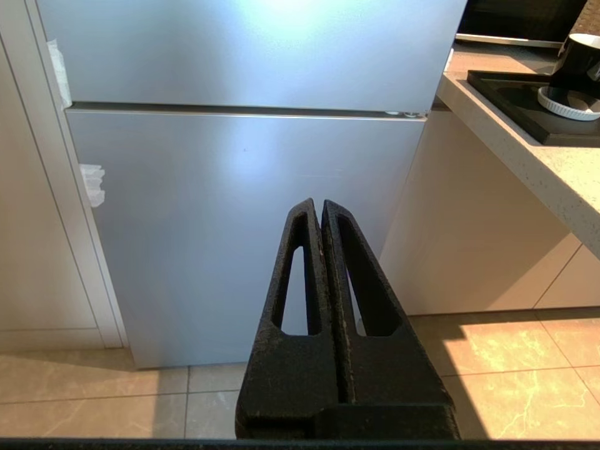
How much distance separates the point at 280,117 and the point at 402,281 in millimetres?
689

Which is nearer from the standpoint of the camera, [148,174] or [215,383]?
[148,174]

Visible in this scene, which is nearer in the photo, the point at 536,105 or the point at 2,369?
the point at 536,105

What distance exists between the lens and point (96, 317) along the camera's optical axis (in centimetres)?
105.5

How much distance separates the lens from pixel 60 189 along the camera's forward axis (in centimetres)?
80.4

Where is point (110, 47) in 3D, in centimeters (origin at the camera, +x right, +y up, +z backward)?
(-28.3, 26.4, -58.4)

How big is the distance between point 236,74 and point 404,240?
640 mm

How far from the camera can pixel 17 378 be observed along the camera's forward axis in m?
1.04

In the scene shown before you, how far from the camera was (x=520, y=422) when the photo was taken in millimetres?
1190

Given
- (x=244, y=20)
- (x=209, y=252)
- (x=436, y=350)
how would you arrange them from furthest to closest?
(x=436, y=350) > (x=209, y=252) > (x=244, y=20)

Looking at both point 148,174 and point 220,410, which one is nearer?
point 148,174

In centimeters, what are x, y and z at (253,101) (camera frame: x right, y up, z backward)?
(-8.0, 21.0, -68.0)

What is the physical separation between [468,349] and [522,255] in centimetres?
37.7

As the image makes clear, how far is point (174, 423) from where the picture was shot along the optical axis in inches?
40.07

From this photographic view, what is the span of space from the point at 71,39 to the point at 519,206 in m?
1.06

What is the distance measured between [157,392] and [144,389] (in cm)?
3.8

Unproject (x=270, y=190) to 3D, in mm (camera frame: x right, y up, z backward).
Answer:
(-59, 69, -795)

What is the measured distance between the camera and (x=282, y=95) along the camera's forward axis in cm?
68.3

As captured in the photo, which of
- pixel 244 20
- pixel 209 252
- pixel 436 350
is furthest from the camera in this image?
pixel 436 350

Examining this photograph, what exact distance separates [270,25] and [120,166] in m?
0.35

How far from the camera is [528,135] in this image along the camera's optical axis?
2.067ft

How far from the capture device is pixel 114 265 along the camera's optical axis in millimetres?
851

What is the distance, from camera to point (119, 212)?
0.77 meters
